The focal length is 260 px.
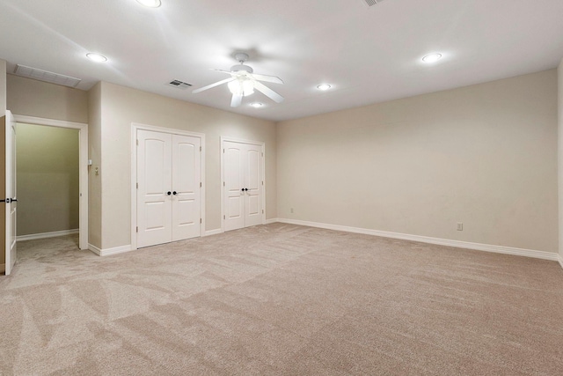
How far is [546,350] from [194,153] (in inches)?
212

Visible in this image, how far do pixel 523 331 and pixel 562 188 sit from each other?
264cm

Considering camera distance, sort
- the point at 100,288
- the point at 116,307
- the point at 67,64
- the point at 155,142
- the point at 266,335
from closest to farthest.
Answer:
the point at 266,335, the point at 116,307, the point at 100,288, the point at 67,64, the point at 155,142

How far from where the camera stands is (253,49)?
3195 millimetres

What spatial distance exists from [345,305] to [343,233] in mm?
3330

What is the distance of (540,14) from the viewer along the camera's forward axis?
2527 mm

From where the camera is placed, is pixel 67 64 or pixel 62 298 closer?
pixel 62 298

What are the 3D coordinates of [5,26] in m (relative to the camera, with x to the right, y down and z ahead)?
(-2.80, -1.63, 2.68)

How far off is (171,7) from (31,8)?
1.27m

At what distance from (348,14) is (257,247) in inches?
139

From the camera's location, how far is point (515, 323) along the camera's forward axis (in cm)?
215

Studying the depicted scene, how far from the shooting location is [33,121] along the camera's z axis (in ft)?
13.3

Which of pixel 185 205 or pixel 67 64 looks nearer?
pixel 67 64

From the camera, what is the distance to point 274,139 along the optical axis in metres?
7.32

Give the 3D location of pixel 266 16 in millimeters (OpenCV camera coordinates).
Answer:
(-140, -1653, 2549)

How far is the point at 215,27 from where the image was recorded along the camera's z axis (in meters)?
2.73

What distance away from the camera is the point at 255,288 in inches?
113

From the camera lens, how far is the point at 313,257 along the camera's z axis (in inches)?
158

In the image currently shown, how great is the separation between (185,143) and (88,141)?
5.20 ft

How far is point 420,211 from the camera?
4992mm

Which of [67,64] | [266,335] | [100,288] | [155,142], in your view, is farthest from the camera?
[155,142]

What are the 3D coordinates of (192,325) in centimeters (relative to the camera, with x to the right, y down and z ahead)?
(-72, 110, 212)

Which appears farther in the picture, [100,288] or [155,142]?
[155,142]
